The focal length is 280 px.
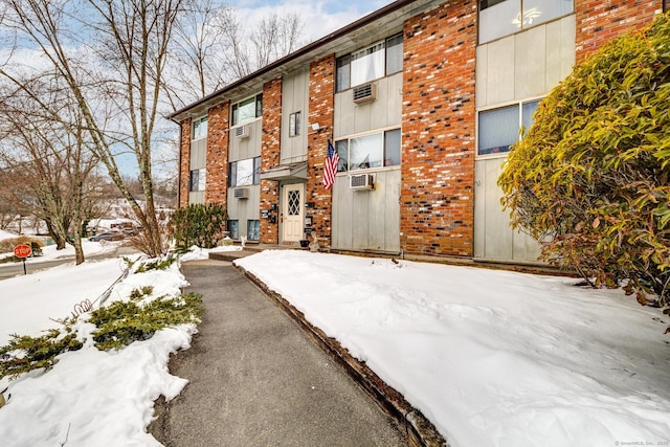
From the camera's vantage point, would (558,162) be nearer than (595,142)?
No

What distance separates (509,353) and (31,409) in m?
3.45

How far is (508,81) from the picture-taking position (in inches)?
250

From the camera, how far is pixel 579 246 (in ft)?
7.58

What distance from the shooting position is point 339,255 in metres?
8.09

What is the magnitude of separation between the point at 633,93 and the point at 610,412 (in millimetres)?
2133

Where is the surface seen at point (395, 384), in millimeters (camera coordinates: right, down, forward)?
(439, 1176, 2020)

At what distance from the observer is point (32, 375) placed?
7.50ft

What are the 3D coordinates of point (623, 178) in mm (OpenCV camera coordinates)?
(1946, -304, 1868)

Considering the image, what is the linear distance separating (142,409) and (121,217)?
30.3ft

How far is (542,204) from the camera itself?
3.07 metres

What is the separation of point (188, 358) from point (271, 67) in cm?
1036

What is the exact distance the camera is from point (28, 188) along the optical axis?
15594 mm

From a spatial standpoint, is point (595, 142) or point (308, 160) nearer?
point (595, 142)

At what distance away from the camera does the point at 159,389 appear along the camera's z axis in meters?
2.29

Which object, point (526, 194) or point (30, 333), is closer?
point (526, 194)

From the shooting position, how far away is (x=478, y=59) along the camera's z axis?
21.9ft

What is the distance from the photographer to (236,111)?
42.7ft

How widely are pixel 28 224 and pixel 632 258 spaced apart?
4588 cm

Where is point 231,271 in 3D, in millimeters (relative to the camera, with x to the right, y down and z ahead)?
(-2570, 1200, 6902)

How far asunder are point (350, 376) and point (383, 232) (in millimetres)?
5719

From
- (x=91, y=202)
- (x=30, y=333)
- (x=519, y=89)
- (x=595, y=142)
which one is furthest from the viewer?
(x=91, y=202)

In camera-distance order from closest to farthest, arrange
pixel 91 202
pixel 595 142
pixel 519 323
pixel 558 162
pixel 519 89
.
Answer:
pixel 595 142
pixel 558 162
pixel 519 323
pixel 519 89
pixel 91 202
